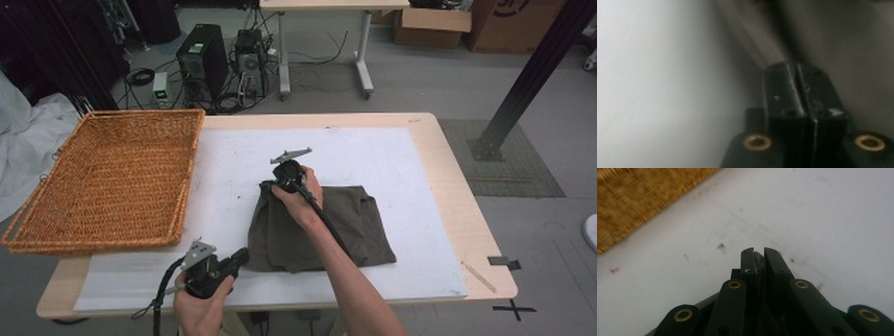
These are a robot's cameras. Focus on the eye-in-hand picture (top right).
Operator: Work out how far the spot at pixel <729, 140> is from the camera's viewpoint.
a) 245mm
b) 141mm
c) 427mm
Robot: b
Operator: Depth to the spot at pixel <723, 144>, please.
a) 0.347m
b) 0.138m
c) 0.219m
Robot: b
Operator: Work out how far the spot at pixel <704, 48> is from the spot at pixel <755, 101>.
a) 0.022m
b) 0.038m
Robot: b
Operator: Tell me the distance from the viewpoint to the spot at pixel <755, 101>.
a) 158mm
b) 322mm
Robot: a
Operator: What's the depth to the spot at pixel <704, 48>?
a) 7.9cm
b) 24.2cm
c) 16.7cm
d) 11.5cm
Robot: c
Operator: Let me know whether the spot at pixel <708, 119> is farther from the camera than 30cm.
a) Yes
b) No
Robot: b
